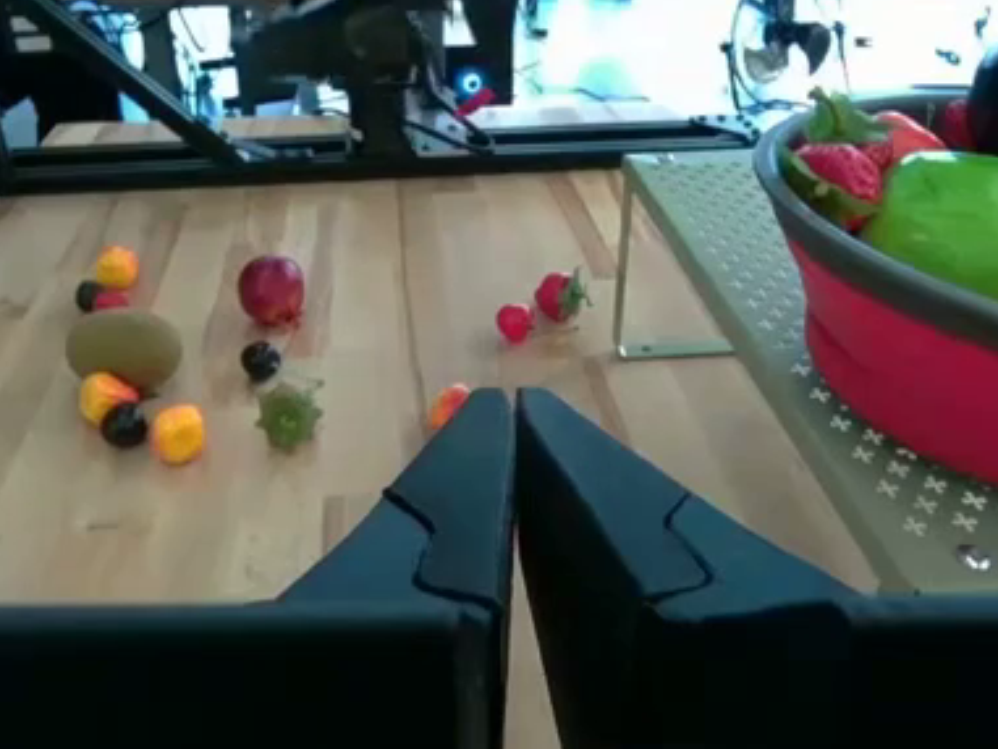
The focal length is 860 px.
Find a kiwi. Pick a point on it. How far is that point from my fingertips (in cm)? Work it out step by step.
Where the fingertips would meet: at (533, 437), depth ≈ 10.9 cm
Kiwi: at (124, 341), depth ≈ 51.1 cm
Forward = object depth - fingertip depth = 51.1 - 10.9 = 40.2 cm
Right of the fingertips ≈ -20.7 cm
Down from the fingertips ≈ 1.1 cm
Straight-line distance = √(forward² + right² + down²) = √(40.2² + (-20.7)² + 1.1²) = 45.2 cm
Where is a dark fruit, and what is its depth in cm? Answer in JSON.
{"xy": [263, 360], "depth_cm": 53.2}
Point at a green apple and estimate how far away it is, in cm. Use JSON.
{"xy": [973, 226], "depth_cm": 25.4}
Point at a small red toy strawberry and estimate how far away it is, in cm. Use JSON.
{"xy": [561, 294], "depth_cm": 58.7}
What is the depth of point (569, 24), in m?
3.649
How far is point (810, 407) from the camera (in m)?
0.302
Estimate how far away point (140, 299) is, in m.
0.625
